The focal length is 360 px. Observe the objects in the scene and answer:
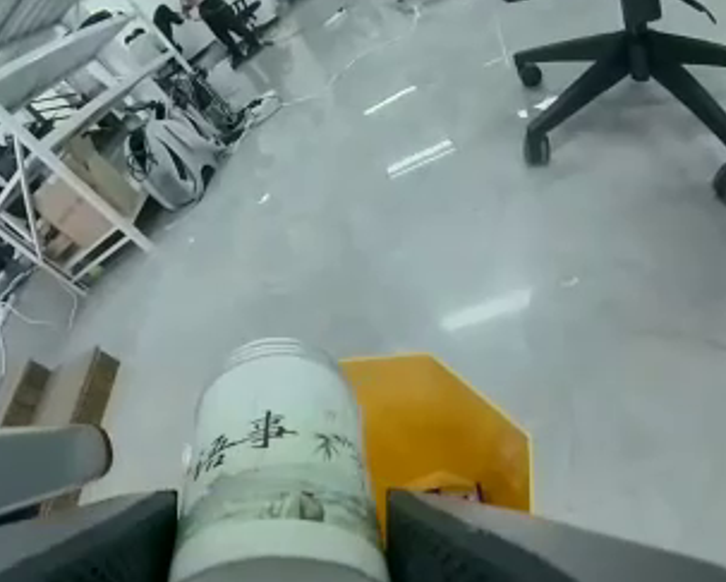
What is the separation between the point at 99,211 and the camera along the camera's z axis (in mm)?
1310

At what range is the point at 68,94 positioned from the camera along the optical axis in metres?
4.026

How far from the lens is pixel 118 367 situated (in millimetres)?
1000

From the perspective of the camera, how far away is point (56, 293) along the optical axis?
142.5 centimetres

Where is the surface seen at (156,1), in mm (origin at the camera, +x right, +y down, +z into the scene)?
(-2813, -4526, 4101)

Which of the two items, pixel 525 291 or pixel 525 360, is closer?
pixel 525 360

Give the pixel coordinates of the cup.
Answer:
(276, 494)

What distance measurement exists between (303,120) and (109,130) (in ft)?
16.717

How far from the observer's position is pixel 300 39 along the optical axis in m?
2.903

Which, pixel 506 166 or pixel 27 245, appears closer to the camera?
pixel 506 166

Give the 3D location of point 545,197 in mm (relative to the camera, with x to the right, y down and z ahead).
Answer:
(360, -182, 699)

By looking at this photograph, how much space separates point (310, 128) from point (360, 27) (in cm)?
134.6

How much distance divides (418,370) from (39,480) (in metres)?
0.249

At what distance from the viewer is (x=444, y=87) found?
114.9cm

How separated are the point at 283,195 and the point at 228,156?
0.783m

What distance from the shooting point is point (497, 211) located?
0.730m

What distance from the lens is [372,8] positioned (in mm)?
2430

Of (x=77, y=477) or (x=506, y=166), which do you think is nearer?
(x=77, y=477)
